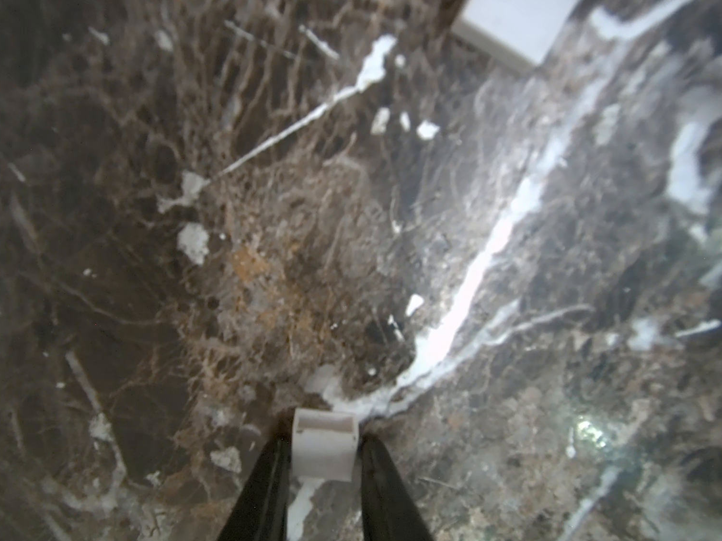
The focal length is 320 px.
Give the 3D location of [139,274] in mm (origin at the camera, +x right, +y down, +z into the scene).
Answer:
(-57, 1, 77)

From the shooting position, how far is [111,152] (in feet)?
0.23

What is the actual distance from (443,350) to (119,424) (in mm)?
97

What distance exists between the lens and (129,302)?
79mm

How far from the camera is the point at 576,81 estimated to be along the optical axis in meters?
0.07

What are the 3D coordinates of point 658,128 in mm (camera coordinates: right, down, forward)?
(64, -29, 79)

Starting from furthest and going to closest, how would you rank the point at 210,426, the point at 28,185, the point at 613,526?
the point at 613,526 → the point at 210,426 → the point at 28,185

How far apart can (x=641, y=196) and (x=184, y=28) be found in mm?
107

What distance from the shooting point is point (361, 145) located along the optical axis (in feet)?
0.24

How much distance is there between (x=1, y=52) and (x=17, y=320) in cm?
6.2

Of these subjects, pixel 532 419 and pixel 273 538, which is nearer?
pixel 273 538

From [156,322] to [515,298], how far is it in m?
0.09

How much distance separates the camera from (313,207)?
0.251 feet

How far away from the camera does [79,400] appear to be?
0.278 feet

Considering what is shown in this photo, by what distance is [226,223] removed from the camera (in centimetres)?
7.6

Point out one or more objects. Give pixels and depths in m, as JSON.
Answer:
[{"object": "white cap", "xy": [322, 450], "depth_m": 0.092}]

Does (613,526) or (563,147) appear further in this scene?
(613,526)

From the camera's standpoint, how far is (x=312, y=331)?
0.09 m
